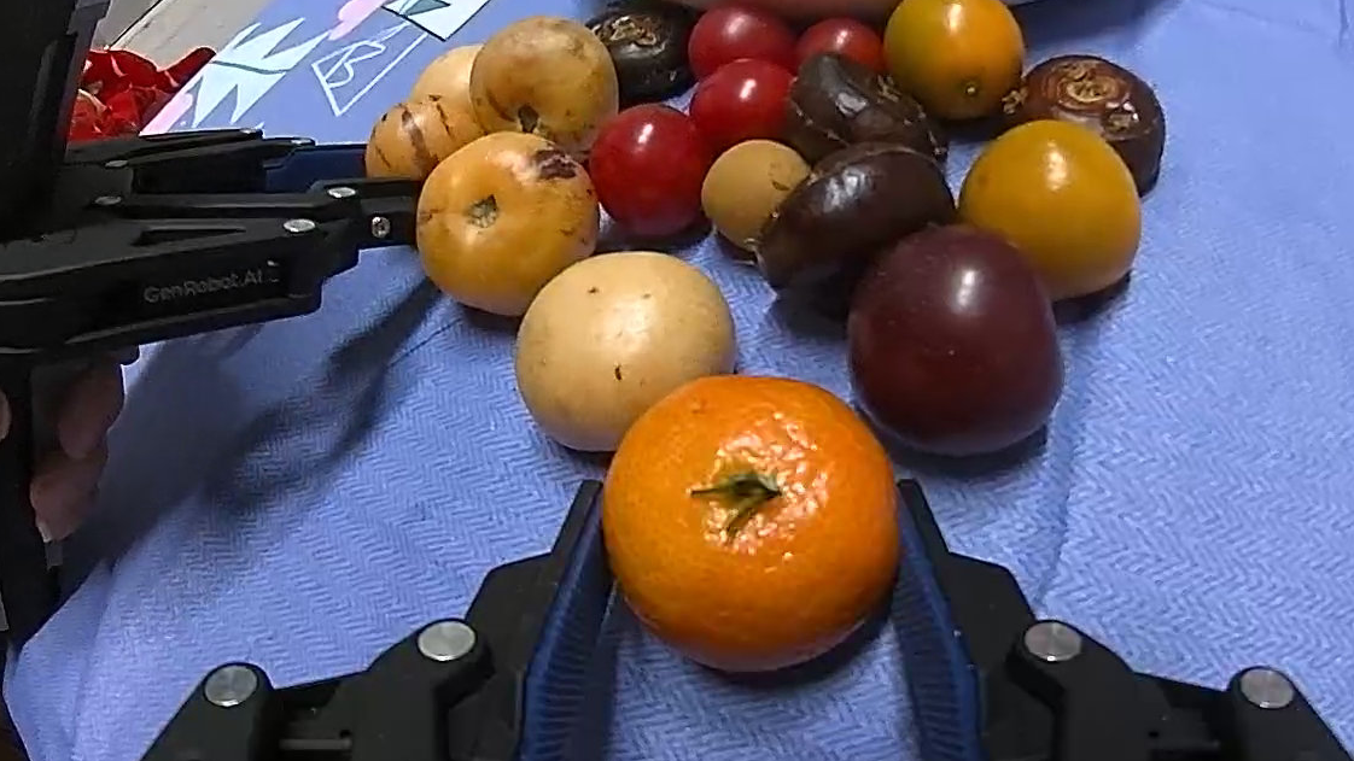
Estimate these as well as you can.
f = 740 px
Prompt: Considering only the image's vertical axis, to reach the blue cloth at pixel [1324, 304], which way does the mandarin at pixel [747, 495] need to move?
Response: Up.

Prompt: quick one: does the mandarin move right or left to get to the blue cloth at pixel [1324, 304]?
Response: Right.

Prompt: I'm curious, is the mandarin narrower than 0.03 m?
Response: No.

